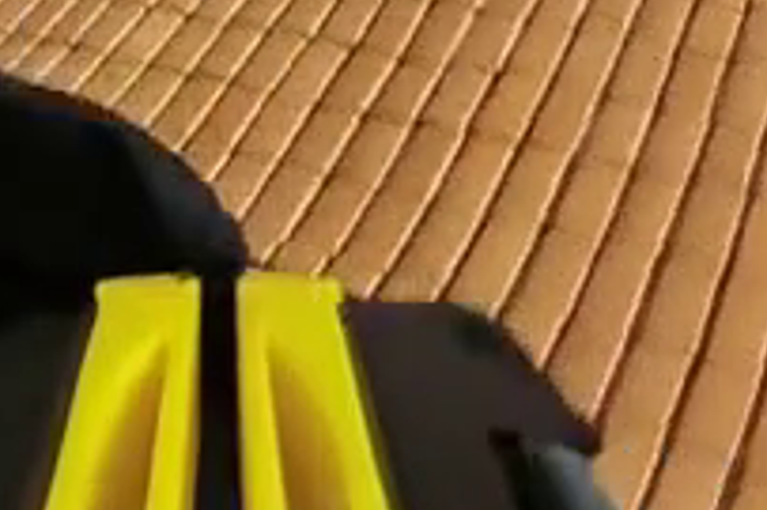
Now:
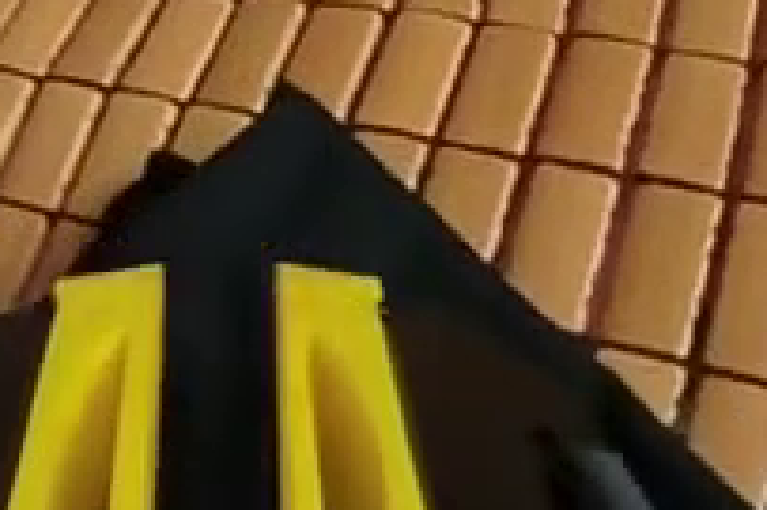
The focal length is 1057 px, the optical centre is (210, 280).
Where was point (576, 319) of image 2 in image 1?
out of view
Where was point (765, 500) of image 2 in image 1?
out of view
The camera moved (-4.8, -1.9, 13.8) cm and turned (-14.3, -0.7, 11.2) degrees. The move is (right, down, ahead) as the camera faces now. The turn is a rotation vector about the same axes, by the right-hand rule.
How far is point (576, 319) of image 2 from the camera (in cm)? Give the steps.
Match in image 1: out of view, so can't triangulate
Estimated depth ≈ 25.1 cm
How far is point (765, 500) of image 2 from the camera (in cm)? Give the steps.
Match in image 1: out of view, so can't triangulate
Estimated depth ≈ 21.8 cm
